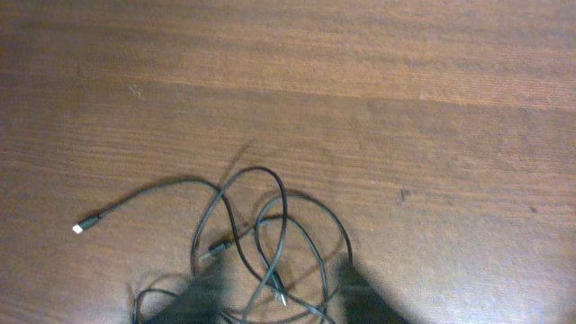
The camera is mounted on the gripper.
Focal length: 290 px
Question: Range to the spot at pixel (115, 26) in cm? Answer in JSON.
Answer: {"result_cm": 32.3}

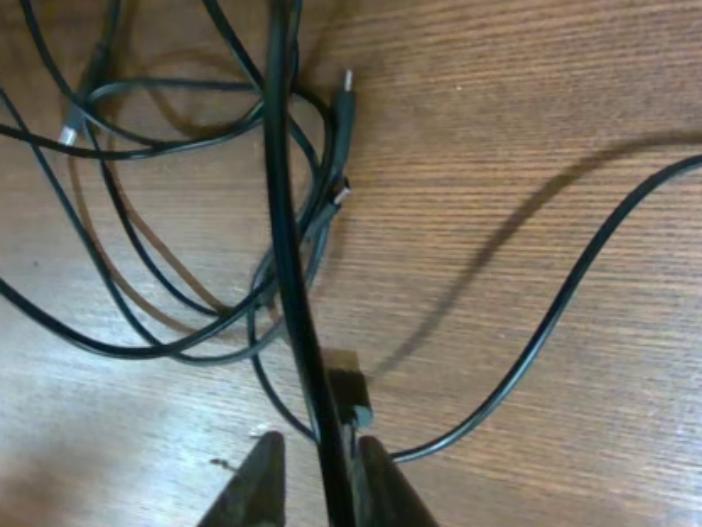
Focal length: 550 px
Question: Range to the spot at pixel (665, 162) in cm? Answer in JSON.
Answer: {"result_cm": 15.7}

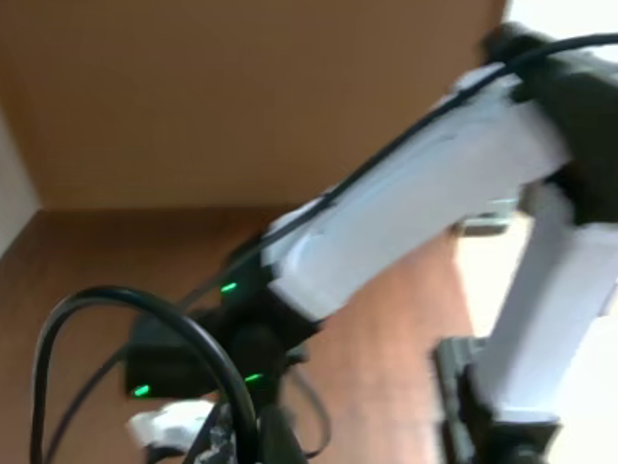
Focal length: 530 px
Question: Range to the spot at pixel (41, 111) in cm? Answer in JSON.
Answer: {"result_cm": 90.3}

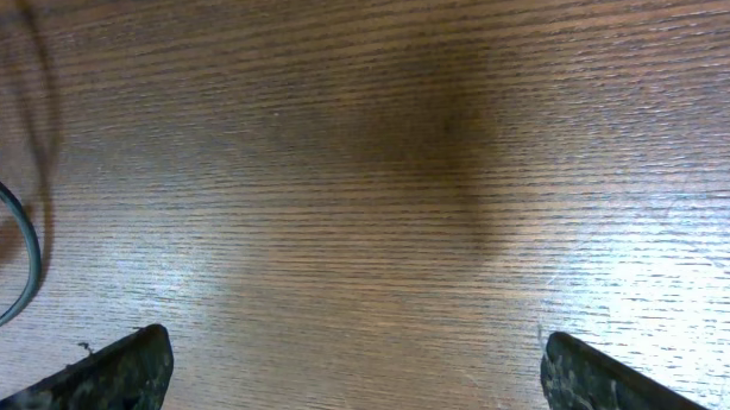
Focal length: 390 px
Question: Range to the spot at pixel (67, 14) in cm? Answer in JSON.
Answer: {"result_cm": 12.8}

